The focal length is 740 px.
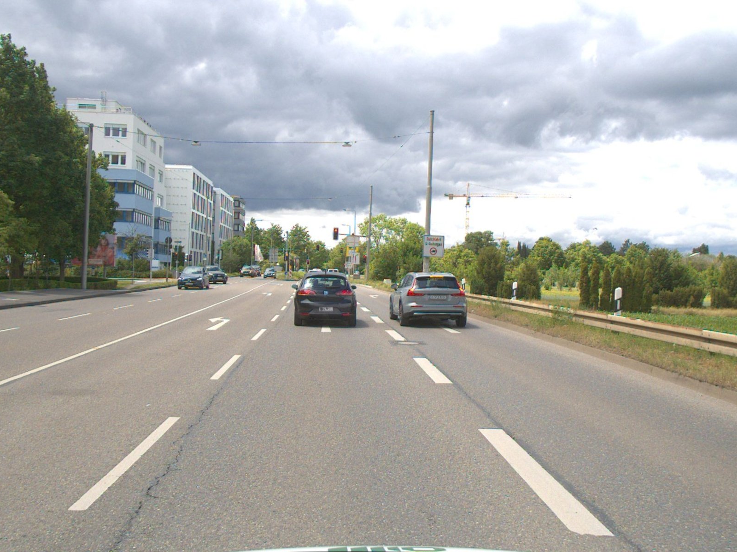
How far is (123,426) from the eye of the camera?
716 centimetres

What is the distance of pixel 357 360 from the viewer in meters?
12.8

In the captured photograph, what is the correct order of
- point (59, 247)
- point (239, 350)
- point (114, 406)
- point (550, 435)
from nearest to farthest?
point (550, 435) → point (114, 406) → point (239, 350) → point (59, 247)

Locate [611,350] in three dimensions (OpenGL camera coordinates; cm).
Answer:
(432, -126, -1333)

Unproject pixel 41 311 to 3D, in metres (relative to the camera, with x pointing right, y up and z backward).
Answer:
(-11.03, -1.14, -24.84)

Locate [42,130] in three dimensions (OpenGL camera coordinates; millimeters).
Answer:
(-17082, 7242, -38419)

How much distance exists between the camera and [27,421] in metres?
7.28

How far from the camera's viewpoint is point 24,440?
6528mm

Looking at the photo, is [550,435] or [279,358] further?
[279,358]

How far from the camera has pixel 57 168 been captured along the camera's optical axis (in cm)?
4032

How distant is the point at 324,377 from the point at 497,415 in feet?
10.8

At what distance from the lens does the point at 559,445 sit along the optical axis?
6.67 meters

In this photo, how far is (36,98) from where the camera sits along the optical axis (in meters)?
38.0

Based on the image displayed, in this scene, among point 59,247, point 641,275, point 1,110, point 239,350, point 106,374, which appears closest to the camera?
point 106,374

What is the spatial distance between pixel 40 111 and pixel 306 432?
37328 mm

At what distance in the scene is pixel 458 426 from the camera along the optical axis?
752 cm

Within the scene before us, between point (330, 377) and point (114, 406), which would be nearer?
point (114, 406)

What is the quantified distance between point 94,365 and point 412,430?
6164mm

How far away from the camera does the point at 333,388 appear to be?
971 centimetres

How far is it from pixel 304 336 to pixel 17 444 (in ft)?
36.0

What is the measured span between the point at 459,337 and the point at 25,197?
3045cm

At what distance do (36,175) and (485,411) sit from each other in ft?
116

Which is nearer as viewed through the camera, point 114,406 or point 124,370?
point 114,406
